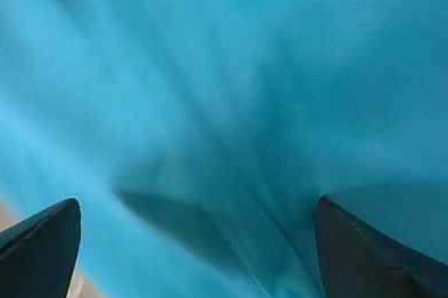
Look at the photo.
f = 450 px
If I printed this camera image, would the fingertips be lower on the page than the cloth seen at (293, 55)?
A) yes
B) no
A
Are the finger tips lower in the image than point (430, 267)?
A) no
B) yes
A
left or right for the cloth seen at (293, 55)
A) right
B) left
A
